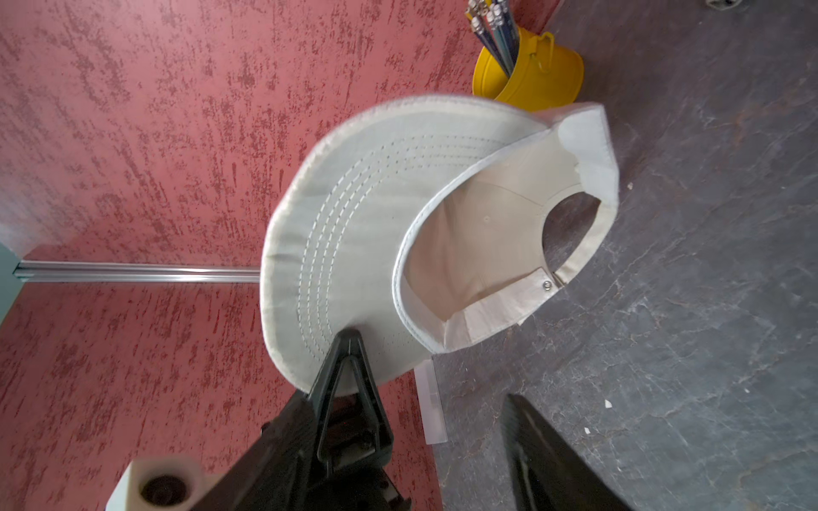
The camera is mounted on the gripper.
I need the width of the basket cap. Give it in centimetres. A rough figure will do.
~23 cm
